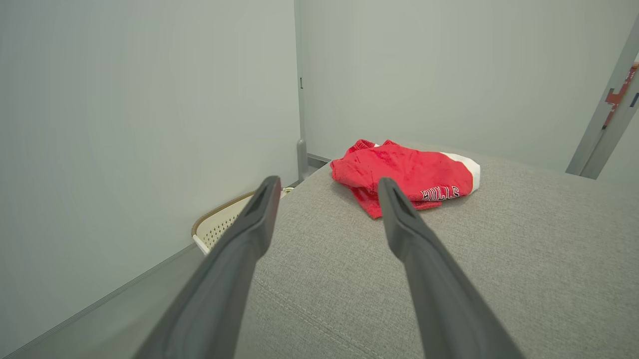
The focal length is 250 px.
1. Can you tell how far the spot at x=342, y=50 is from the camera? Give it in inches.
The depth is 34.9 in.
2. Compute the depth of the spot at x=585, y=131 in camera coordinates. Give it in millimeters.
Estimated at 613 mm.
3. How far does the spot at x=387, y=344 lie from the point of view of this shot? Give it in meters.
Estimated at 0.216 m.
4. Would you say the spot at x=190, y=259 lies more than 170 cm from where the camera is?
no
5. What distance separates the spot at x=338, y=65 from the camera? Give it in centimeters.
About 91.7 cm.
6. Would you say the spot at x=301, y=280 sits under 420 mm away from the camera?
yes
